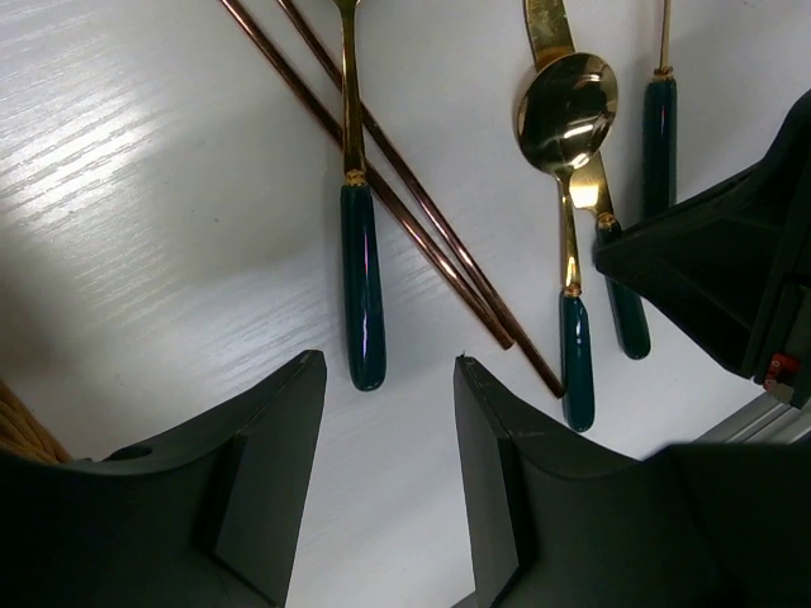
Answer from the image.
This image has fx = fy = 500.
Prompt: Would a right-to-left scan of this photo reach the teal handle near (361, 266) before the spoon near (567, 110)?
A. yes
B. no
Response: B

Prompt: If the teal handle near (361, 266) is towed to the right on screen, is it being pulled toward the chopstick near (494, 313)?
A. no
B. yes
Response: B

Prompt: Could a small leftward step, from the camera's view, help line the gripper up with the chopstick near (494, 313)?
A. yes
B. no
Response: B

